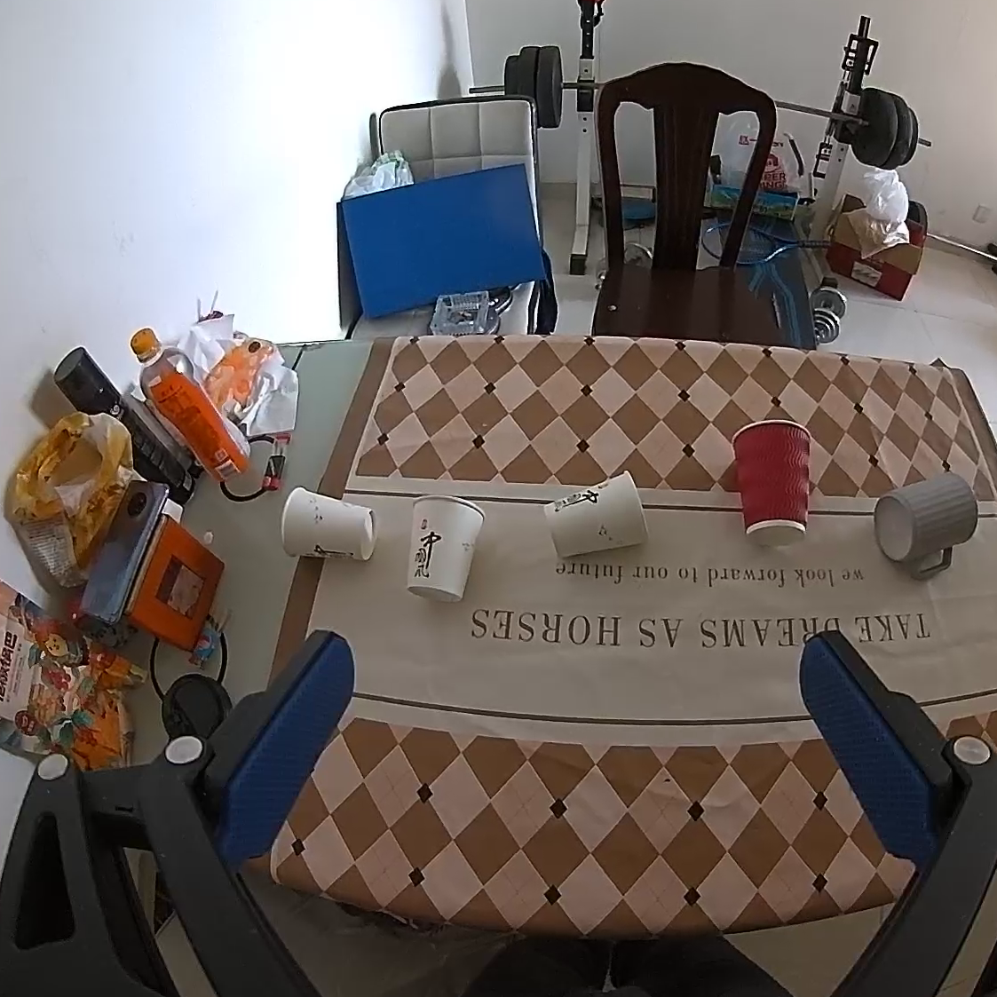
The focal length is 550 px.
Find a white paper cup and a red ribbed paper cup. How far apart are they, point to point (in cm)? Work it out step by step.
White paper cup: pixel (597, 515), depth ≈ 50.7 cm
Red ribbed paper cup: pixel (771, 479), depth ≈ 51.7 cm
Difference across the image ≈ 17.8 cm
Depth difference = 51.7 - 50.7 = 1.0 cm
Distance = √(difference across the image² + depth difference²) = √(17.8² + 1.0²) = 17.8 cm
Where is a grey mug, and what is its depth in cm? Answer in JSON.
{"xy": [925, 522], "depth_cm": 47.5}
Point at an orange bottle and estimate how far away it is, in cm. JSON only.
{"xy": [188, 407], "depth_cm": 49.2}
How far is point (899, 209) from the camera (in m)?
1.65
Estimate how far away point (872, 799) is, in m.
0.07
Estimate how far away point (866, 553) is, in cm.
53.9
